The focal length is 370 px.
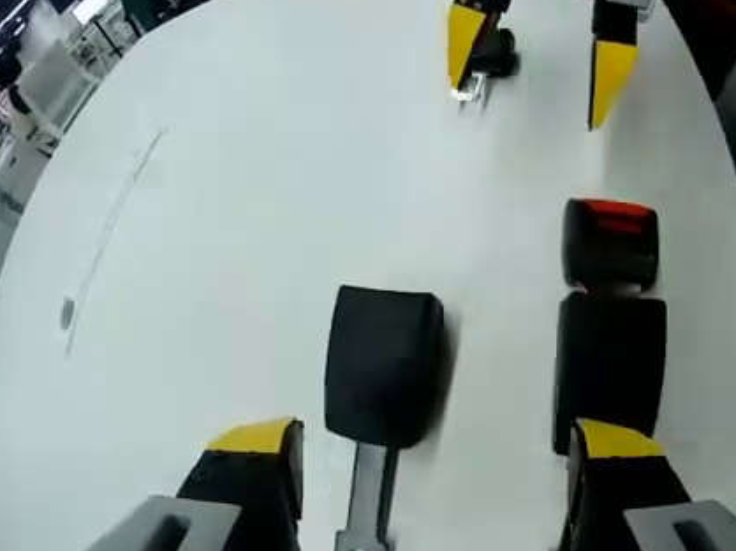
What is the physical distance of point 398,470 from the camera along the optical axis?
0.574 feet

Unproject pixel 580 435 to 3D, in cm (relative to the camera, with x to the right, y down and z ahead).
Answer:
(6.0, 4.9, 9.0)

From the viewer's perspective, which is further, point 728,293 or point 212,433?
point 212,433

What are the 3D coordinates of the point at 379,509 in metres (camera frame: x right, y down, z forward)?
(0.001, 0.121, 0.166)

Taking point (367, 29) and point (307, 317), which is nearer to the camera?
point (307, 317)

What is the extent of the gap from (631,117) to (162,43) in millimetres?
860

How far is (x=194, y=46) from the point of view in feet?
1.65

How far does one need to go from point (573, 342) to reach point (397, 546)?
0.14 metres

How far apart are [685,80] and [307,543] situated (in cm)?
42.7

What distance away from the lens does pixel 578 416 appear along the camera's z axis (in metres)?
0.13

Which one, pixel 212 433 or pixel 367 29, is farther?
pixel 367 29

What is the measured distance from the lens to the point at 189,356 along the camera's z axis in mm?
249

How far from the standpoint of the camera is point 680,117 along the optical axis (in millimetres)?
181

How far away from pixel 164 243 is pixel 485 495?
31.5 cm

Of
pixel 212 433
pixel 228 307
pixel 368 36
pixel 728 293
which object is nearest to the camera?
pixel 728 293

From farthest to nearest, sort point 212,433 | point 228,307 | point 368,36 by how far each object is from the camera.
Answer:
point 368,36, point 228,307, point 212,433

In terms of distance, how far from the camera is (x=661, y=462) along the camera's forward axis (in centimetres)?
6.5

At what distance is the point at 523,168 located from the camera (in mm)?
211

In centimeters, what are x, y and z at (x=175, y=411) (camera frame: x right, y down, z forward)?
(-14.5, 10.1, 23.8)

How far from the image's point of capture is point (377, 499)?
0.17m

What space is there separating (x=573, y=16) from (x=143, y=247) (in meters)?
0.47

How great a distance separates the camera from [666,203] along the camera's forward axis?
0.17 m

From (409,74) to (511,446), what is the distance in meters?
0.28
